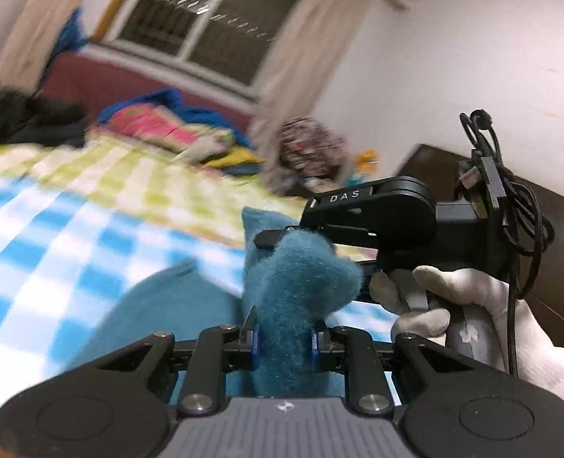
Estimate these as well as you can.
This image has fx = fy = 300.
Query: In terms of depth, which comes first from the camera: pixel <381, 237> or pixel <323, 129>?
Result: Pixel <381, 237>
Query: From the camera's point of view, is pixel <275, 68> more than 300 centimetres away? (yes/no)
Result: No
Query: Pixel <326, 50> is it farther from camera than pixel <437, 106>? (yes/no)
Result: Yes
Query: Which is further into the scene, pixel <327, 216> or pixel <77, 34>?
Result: Pixel <77, 34>
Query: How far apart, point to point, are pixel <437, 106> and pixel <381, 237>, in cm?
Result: 184 centimetres
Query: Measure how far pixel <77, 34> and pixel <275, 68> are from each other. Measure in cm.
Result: 150 centimetres
